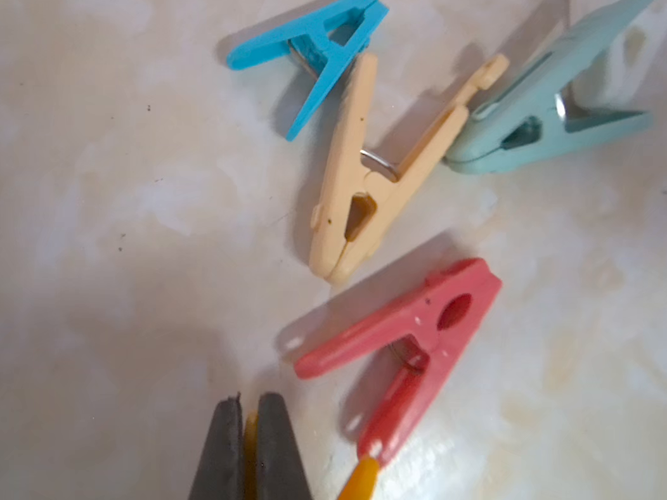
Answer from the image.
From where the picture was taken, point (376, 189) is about 4.5 in away.
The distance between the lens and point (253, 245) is 4.6 in.
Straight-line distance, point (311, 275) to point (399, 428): 1.6 in.
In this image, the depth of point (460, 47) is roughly 5.4 in.
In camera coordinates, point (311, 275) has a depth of 4.8 in.
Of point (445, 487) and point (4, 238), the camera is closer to point (4, 238).
